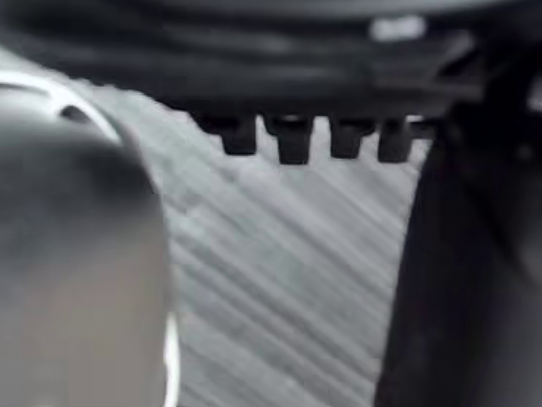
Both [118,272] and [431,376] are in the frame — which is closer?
[431,376]

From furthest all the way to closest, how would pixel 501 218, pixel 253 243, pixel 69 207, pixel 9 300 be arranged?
1. pixel 253 243
2. pixel 69 207
3. pixel 9 300
4. pixel 501 218

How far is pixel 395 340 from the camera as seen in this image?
0.071 metres

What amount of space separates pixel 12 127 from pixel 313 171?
20.02 inches

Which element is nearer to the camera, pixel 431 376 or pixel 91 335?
pixel 431 376

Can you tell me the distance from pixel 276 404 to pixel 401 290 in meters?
0.562

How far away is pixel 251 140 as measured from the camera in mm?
106

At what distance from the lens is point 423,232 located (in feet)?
0.199

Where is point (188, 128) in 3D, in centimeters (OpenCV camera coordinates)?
(-10.3, -9.4, 56.6)

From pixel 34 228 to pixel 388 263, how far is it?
60.4 cm

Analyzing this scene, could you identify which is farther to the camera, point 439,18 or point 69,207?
point 69,207

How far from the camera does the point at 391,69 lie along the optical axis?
60 mm

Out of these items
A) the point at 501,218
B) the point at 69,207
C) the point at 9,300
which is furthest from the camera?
the point at 69,207

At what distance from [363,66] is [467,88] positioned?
1.5cm

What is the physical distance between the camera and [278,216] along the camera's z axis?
0.596 meters

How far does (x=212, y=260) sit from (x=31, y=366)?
493mm

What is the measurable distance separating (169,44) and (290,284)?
0.549m

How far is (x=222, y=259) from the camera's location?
0.568 meters

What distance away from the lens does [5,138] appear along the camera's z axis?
0.360 ft

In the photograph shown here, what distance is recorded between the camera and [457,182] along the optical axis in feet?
0.175

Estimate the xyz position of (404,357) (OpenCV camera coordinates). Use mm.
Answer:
(21, 24, 67)

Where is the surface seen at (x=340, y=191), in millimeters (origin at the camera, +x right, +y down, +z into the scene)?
(101, -15, 628)

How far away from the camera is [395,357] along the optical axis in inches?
2.77
